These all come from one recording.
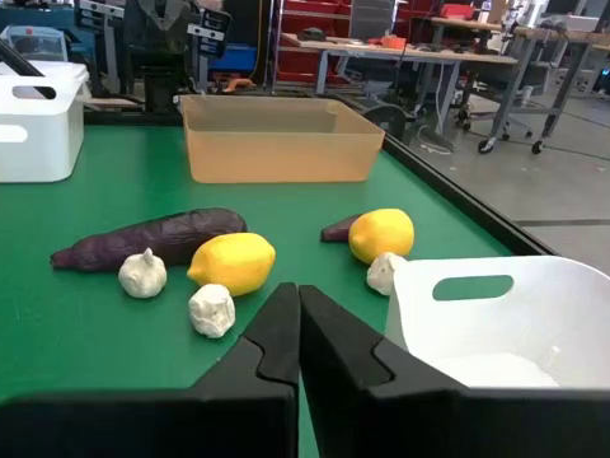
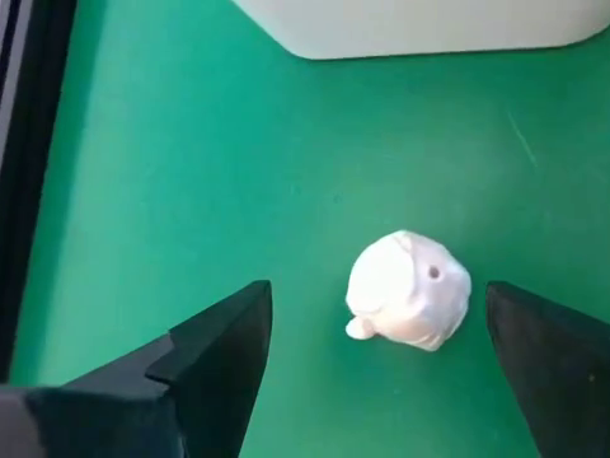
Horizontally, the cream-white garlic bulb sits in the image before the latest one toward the left.
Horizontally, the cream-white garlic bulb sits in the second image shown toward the right.
